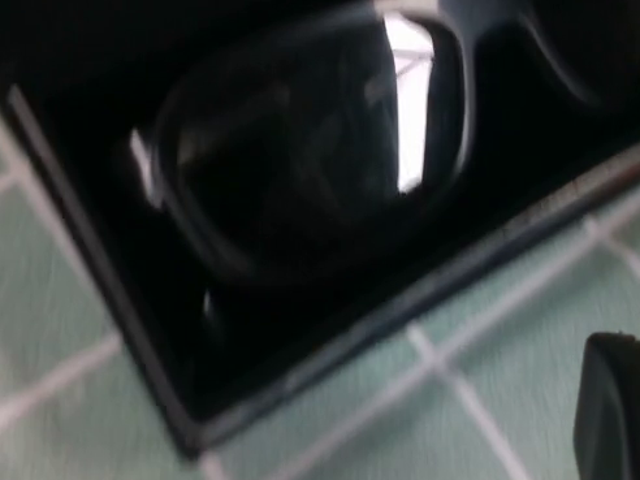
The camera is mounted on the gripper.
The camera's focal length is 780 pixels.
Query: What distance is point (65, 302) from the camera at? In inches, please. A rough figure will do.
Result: 7 in
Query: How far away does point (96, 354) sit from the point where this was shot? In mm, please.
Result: 174 mm
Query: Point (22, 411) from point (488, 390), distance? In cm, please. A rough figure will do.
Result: 10 cm
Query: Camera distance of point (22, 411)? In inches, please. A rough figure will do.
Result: 7 in
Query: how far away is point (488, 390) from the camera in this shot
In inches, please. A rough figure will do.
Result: 6 in
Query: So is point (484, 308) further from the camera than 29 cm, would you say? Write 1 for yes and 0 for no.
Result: 0
